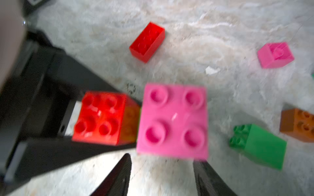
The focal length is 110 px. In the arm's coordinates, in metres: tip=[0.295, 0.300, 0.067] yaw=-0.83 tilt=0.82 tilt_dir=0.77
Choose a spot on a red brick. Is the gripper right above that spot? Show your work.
Red brick: at (100, 119)
Spot straight below the gripper: (161, 152)
Offset right in the image ≈ -0.039 m
Offset up in the image ≈ 0.027 m
Image right, in the arm's axes = (cos(yaw), sin(yaw)) = (cos(-0.83), sin(-0.83)) = (0.675, -0.738)
Image up, in the arm's axes = (-sin(yaw), cos(yaw)) = (0.738, 0.675)
Move = offset right × image right + offset up × image up = -0.039 × (0.675, -0.738) + 0.027 × (0.738, 0.675) = (-0.006, 0.047) m
Target = tip + move = (0.295, 0.300) + (-0.006, 0.047) = (0.289, 0.347) m
Length of the move = √((-0.006)² + 0.047²) = 0.047 m
Lined up (within 0.02 m)? 0.047 ≥ 0.02, so no
